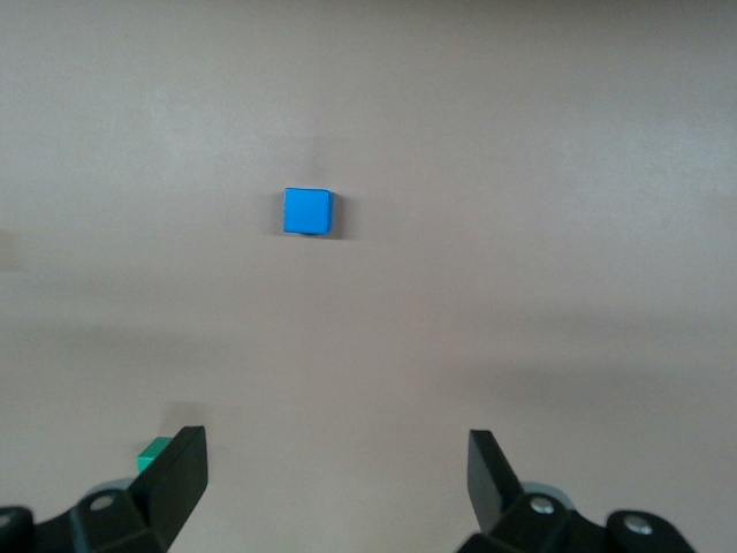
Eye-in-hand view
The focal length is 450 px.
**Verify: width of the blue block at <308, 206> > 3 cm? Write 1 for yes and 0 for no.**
1

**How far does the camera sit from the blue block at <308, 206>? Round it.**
49 cm

